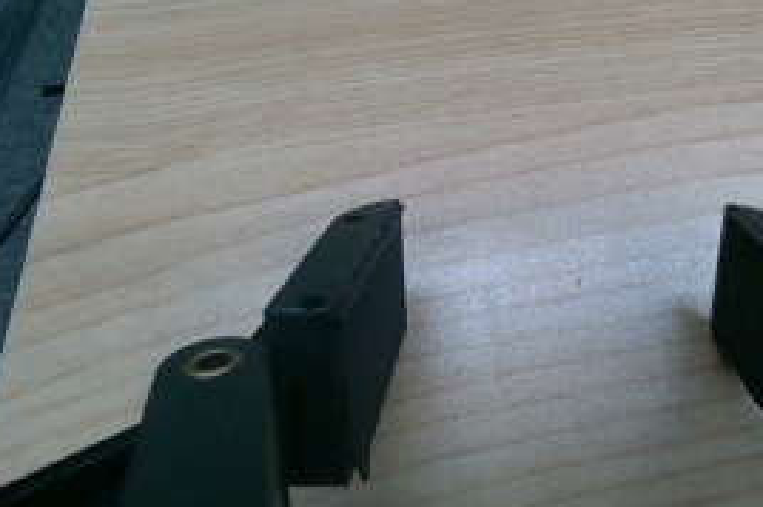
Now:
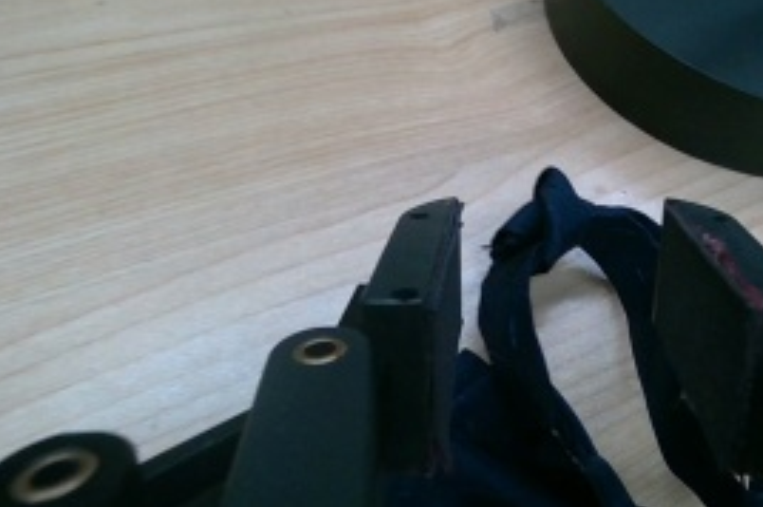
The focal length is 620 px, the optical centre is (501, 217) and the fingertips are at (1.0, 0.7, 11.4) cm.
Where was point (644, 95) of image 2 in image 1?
out of view
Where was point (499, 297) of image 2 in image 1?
out of view
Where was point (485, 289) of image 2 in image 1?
out of view
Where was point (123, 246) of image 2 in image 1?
[529, 83]
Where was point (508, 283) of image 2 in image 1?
out of view
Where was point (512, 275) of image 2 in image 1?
out of view
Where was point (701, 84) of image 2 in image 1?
out of view
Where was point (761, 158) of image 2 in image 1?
out of view
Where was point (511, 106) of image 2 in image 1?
out of view
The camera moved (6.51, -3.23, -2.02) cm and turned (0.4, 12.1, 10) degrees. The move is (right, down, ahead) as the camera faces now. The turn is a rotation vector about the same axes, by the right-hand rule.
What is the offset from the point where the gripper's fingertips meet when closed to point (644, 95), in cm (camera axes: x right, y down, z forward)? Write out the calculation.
Match in image 1: out of view, so can't triangulate
Depth by eye ≈ 18.1 cm
Right of the camera = (x - centre x) * depth / focal length = (644 - 501) * 18.1 / 620 = 4.2 cm
Down from the camera = (y - centre y) * depth / focal length = (95 - 217) * 18.1 / 620 = -3.6 cm
From the fingertips = (right, down, depth) - fingertips = (4.2, -3.6, 18.1) - (1.0, 0.7, 11.4) = (3.2, -4.3, 6.7) cm
Is that point where the fingertips would close? no
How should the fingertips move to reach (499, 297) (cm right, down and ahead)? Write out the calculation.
Match in image 1: out of view, so can't triangulate
Depth by eye ≈ 13.7 cm
Right of the camera = (x - centre x) * depth / focal length = (499 - 501) * 13.7 / 620 = 0.0 cm
Down from the camera = (y - centre y) * depth / focal length = (297 - 217) * 13.7 / 620 = 1.8 cm
From the fingertips = (right, down, depth) - fingertips = (0.0, 1.8, 13.7) - (1.0, 0.7, 11.4) = (-1.0, 1.1, 2.3) cm
Is that point where the fingertips would close? no
